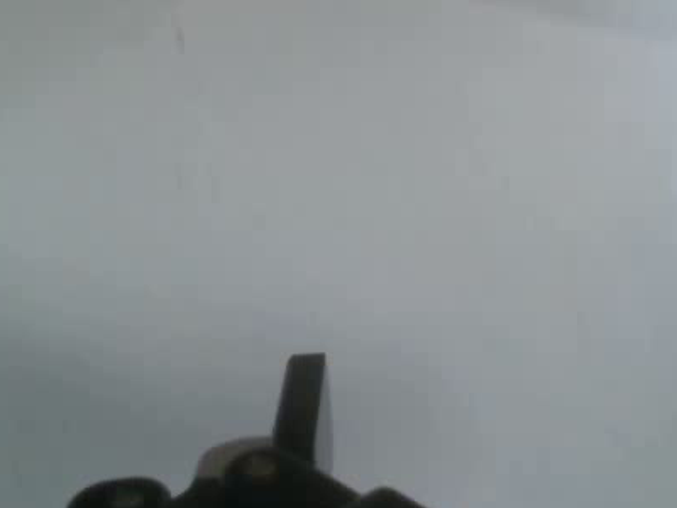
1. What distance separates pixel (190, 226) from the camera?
0.365 meters or so.
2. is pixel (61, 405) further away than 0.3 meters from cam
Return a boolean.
true
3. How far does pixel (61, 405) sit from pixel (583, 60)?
Roughly 0.222 meters.
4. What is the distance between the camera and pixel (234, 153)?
About 0.362 meters.
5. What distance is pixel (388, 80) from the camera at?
Around 0.357 meters.
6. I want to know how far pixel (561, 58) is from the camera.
0.354 meters from the camera.
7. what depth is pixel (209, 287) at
Its depth is about 0.367 meters.
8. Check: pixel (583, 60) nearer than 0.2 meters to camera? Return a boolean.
false
